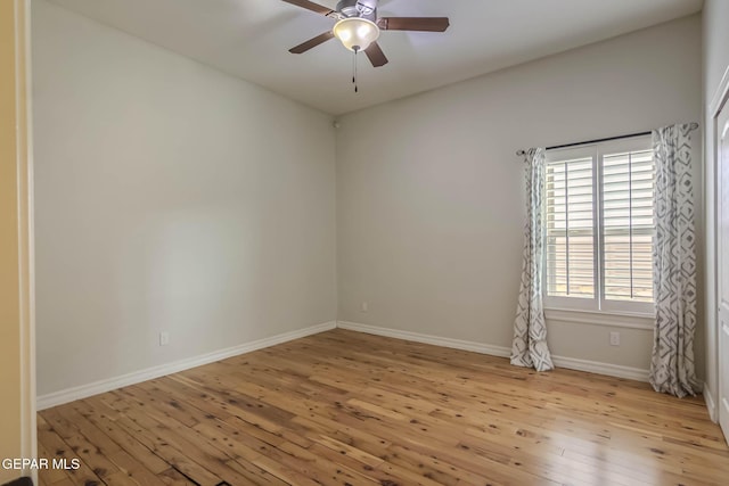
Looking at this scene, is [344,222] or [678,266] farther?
[344,222]

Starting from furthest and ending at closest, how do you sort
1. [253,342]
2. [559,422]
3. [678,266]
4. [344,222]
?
[344,222] → [253,342] → [678,266] → [559,422]

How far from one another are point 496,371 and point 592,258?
1442 millimetres

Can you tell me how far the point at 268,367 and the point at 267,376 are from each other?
0.27 meters

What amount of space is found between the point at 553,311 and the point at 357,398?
2213 millimetres

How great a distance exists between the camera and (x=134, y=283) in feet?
11.6

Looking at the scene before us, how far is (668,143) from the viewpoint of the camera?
3260 mm

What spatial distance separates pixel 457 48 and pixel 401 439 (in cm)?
353

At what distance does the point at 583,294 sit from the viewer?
375 cm

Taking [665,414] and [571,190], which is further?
[571,190]

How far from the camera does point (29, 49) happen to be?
65cm

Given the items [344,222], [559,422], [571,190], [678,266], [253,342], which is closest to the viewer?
[559,422]

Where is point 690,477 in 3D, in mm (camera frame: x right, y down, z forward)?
(1765, 1269, 2070)

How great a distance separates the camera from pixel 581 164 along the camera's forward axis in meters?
3.77

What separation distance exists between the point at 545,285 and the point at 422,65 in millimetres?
2675

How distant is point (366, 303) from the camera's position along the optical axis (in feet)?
18.0

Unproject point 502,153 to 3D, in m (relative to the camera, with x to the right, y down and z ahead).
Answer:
(1.55, -1.01, 4.28)

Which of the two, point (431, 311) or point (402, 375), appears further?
point (431, 311)

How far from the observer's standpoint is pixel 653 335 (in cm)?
341

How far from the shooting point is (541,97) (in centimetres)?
402

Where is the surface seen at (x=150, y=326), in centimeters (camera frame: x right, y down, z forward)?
(-204, 79, 365)

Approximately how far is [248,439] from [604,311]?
10.8 feet

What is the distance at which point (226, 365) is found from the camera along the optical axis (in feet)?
13.1
